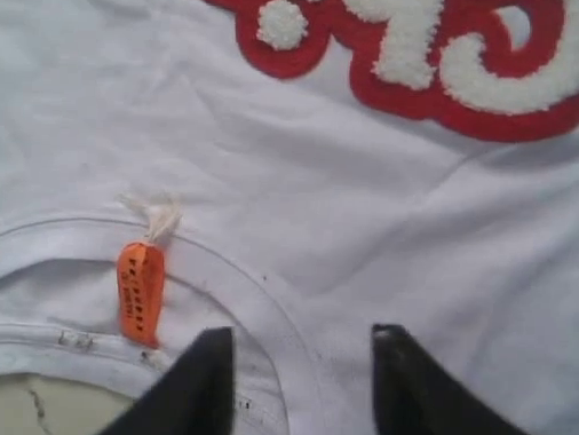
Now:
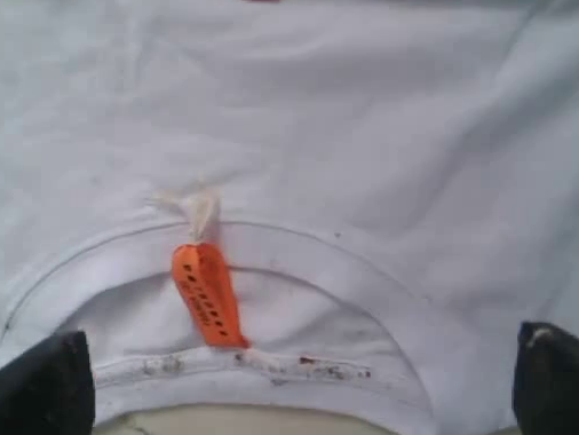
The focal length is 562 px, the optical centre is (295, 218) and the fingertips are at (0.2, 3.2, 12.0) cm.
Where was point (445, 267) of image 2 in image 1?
[339, 333]
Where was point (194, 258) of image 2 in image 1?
[141, 256]
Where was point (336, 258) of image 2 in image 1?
[257, 296]
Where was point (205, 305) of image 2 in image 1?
[134, 299]
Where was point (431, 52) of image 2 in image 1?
[385, 160]
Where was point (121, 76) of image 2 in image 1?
[140, 93]
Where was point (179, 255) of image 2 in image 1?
[129, 250]
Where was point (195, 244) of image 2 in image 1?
[146, 245]
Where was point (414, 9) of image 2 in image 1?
[382, 124]
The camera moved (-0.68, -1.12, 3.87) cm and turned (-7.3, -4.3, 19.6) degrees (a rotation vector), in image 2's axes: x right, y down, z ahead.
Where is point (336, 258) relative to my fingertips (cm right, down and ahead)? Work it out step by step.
Match in image 1: (257, 296)
Lens distortion: small
Corrected for the turn = (257, 296) rotated by (7.3, 4.3, -19.6) degrees = (315, 226)
Disparity in y = 226 − 258 = -32 px
Pixels from centre = 226 − 218 = 8 px
Depth = (focal length × move down − pixels from centre × move ahead) / disparity = (562 × (-1.12) − 8 × 3.87) / (-32) = (-629.44 − 30.96) / (-32) = -660.4 / (-32) = 20.6 cm
Right of the camera = (x − centre x) × depth / focal length = (336 − 295) × 20.6 / 562 = 1.5 cm
Down from the camera = (y − centre y) × depth / focal length = (258 − 218) × 20.6 / 562 = 1.5 cm
Offset = (right, down, depth) − fingertips = (1.5, 1.5, 20.6) − (0.2, 3.2, 12.0) = (1.3, -1.7, 8.6) cm
If I closed now, would that point be between the fingertips? no
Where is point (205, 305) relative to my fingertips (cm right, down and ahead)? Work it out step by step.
Match in image 1: (134, 299)
Lens distortion: small
Corrected for the turn = (134, 299) rotated by (7.3, 4.3, -19.6) degrees = (203, 268)
Disparity in y = 268 − 305 = -37 px
Pixels from centre = 268 − 218 = 50 px
Depth = (focal length × move down − pixels from centre × move ahead) / disparity = (562 × (-1.12) − 50 × 3.87) / (-37) = (-629.44 − 193.5) / (-37) = -822.94 / (-37) = 22.2 cm
Right of the camera = (x − centre x) × depth / focal length = (205 − 295) × 22.2 / 562 = -3.6 cm
Down from the camera = (y − centre y) × depth / focal length = (305 − 218) × 22.2 / 562 = 3.4 cm
Offset = (right, down, depth) − fingertips = (-3.6, 3.4, 22.2) − (0.2, 3.2, 12.0) = (-3.8, 0.2, 10.2) cm
If I closed now, would that point be between the fingertips? no
